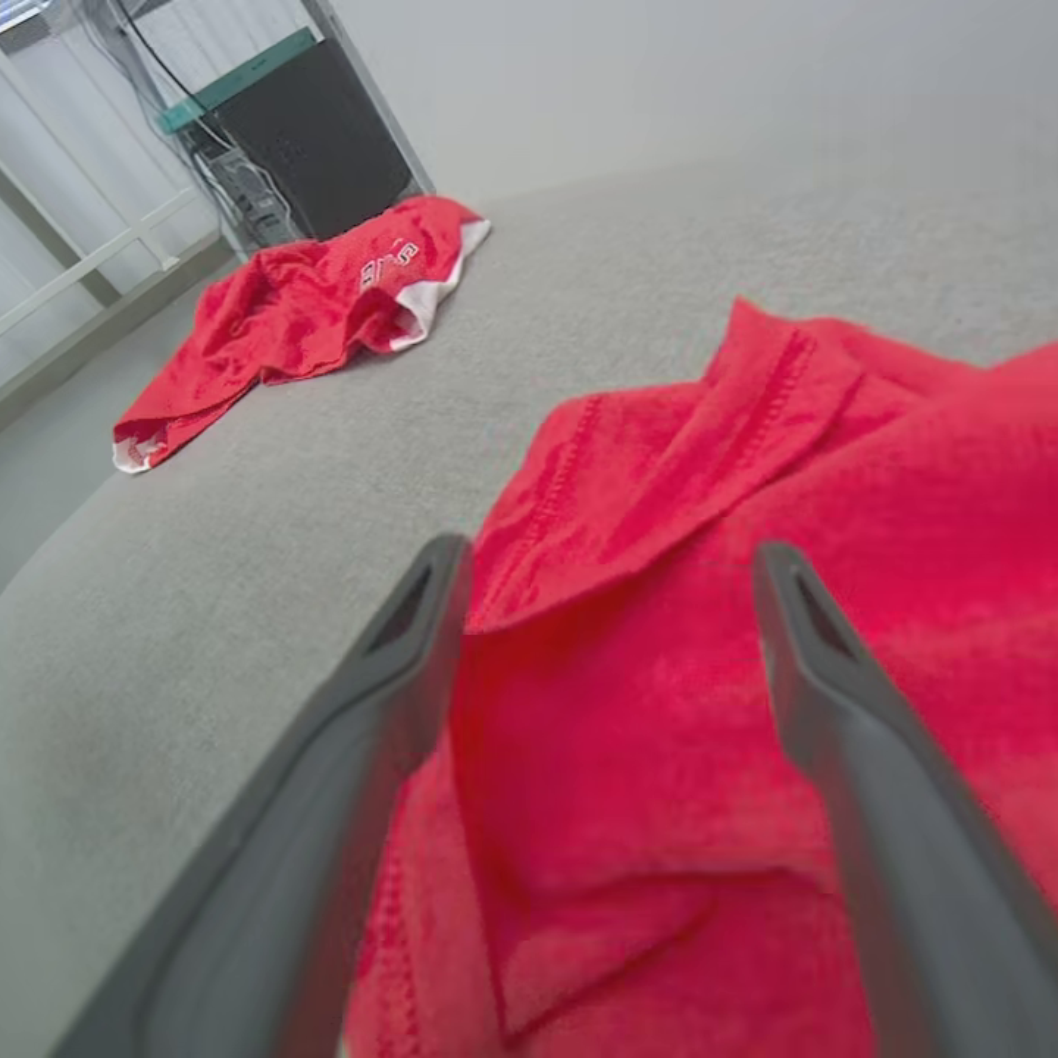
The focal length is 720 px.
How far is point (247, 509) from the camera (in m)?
0.322
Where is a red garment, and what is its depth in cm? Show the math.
Location: (321, 299)
Edge pixels: (148, 385), (488, 227)
Apparent span = √((488 - 148)² + (385 - 227)²) = 375 px
Real span ≈ 24.6 cm
Depth = focal length × real span / apparent span = 720 × 24.6 / 375 = 47.2 cm
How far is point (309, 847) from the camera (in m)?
0.063
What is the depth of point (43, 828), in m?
0.246
